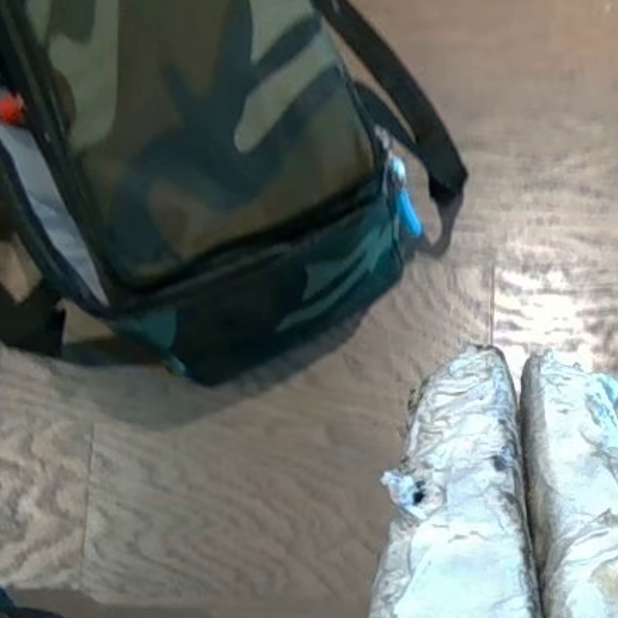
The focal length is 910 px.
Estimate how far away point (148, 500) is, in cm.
67.5
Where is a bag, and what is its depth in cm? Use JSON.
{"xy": [160, 120], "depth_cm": 54.1}
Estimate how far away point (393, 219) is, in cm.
60.8
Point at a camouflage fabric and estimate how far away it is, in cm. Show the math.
Position in the image: (217, 134)
Opposite edges: (55, 110), (313, 9)
Apparent size = sqrt((313 - 55)^2 + (110 - 9)^2) = 277 px
Real size ≈ 16.8 cm
Distance from the camera = focal length * real size / apparent size = 910 * 16.8 / 277 = 55.2 cm
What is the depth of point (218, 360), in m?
0.644
